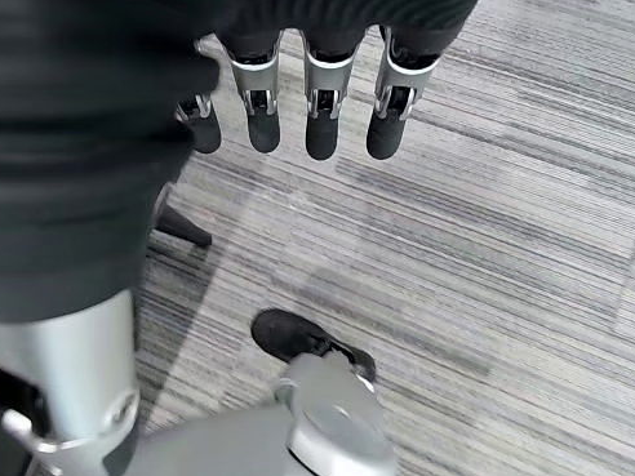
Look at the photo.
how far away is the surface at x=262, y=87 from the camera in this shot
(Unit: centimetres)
15.6 cm.
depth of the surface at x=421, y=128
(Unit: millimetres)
650 mm.
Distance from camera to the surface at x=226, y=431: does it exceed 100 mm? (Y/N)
Y.
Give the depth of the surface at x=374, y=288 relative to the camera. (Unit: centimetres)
60.3 cm.
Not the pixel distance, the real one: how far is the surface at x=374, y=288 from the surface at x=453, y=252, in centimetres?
12.6 cm.
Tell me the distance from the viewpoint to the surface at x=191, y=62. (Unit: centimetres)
5.9 cm.
